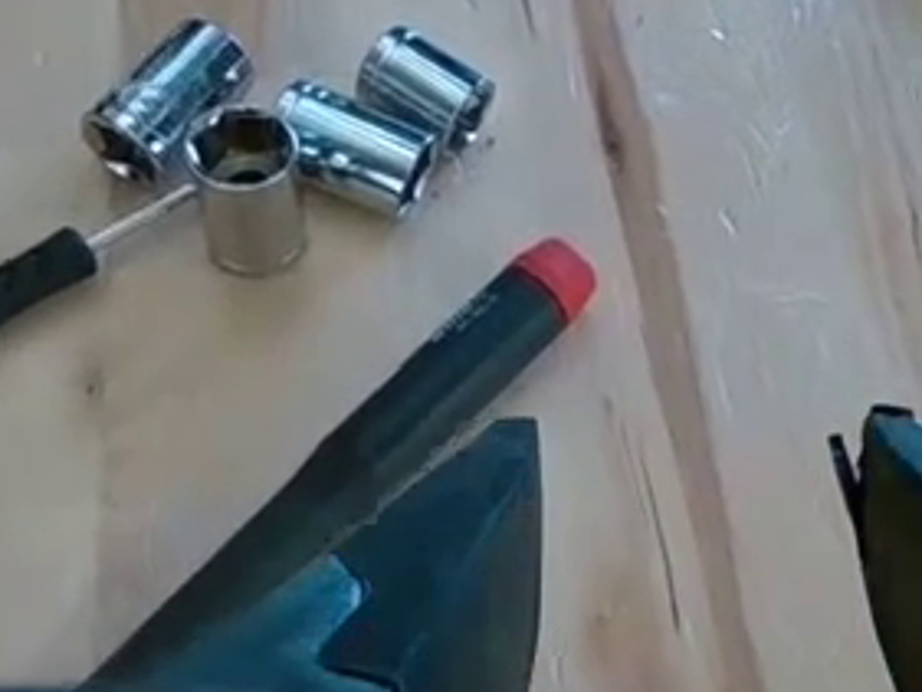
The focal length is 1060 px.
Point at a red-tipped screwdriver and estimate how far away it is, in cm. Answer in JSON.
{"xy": [441, 395], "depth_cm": 16.3}
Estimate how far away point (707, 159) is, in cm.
21.4
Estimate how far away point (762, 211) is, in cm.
20.9
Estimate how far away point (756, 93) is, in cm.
22.5
